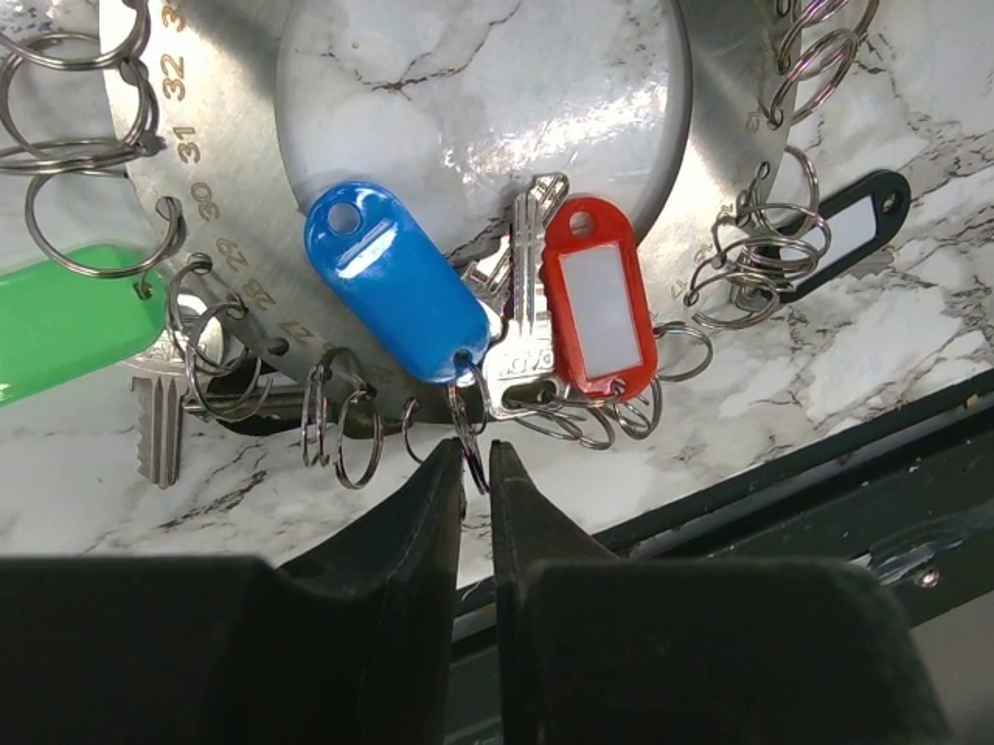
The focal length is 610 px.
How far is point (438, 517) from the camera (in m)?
0.10
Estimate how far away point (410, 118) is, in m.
0.12
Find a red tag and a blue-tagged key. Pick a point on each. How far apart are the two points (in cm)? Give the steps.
Red tag: pixel (592, 272), depth ≈ 14.2 cm
Blue-tagged key: pixel (370, 252), depth ≈ 12.3 cm
Gap across the image ≈ 4.8 cm
Depth gap = 14.2 − 12.3 = 1.9 cm
Distance = √(gap across the image² + depth gap²) = √(4.8² + 1.9²) = 5.2 cm
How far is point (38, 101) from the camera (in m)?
0.10
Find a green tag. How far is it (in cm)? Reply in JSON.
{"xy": [70, 325], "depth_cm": 11.6}
